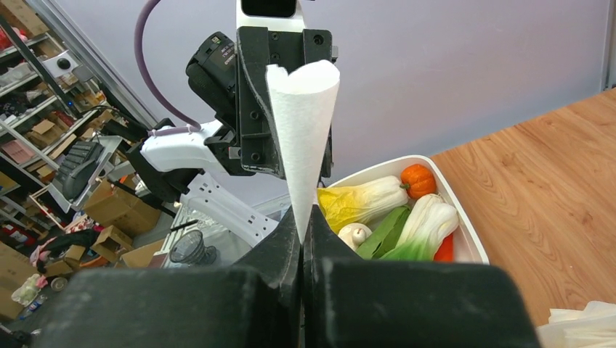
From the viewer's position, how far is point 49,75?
585 mm

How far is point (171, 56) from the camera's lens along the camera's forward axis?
2.159 feet

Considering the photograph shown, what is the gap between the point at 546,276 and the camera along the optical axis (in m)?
0.477

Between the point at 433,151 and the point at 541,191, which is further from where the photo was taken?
the point at 433,151

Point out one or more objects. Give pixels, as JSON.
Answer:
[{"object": "filter", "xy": [304, 124]}]

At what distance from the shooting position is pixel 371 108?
76.3cm

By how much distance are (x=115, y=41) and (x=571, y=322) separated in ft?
2.852

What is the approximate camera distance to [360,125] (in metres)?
0.793

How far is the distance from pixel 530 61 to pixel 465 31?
17.6 centimetres

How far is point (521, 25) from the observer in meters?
0.645

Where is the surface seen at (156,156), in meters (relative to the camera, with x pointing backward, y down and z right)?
(-0.486, -0.024, -0.232)

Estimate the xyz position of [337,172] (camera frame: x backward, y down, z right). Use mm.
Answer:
(-881, 0, 92)

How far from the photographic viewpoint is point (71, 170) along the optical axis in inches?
28.08

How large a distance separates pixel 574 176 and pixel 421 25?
415 mm

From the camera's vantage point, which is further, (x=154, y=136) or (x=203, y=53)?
(x=154, y=136)

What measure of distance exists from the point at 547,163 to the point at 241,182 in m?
0.734

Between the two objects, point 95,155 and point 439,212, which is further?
point 95,155

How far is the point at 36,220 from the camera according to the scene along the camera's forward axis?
3.355 metres
